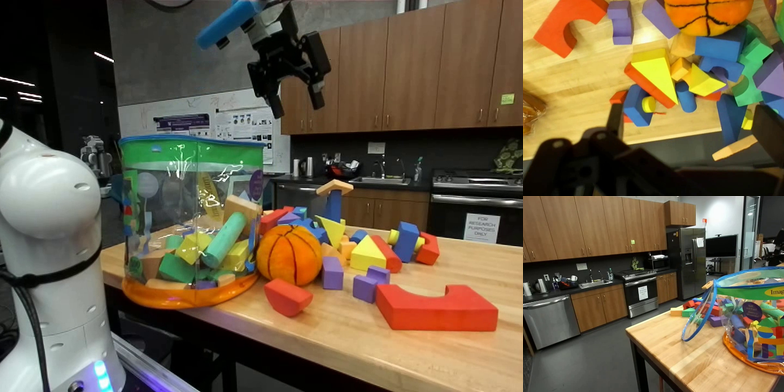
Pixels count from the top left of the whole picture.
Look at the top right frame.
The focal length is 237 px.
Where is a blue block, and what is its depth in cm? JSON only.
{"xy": [730, 116], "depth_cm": 54.1}
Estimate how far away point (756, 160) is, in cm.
253.0
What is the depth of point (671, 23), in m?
0.430
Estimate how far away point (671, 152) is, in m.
2.396
